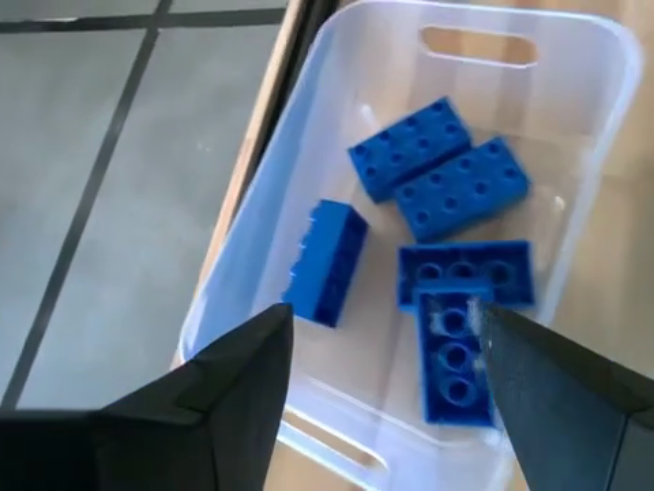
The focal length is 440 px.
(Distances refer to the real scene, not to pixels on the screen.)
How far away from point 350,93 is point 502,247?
124mm

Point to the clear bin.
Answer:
[570, 177]

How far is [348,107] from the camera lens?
26.1 cm

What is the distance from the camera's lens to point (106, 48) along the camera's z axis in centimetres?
186.7

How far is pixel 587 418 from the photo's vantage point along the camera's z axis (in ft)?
0.21

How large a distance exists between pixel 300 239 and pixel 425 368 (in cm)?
10.3

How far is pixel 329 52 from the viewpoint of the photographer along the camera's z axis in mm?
219

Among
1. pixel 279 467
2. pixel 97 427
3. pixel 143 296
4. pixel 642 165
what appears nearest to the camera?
pixel 97 427

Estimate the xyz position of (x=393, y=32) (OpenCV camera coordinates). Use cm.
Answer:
(3.3, -10.6, 21.8)

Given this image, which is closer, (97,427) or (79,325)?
(97,427)

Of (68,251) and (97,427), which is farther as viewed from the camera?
(68,251)

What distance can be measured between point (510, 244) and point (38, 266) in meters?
1.83

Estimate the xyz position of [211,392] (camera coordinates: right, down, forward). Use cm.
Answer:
(-1.6, 2.1, 6.4)

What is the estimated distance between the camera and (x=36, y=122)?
1.90 meters

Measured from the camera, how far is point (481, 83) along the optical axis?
0.23 metres

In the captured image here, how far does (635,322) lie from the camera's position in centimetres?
19.6

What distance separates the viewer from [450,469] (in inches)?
8.18

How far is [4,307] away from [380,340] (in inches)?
73.10
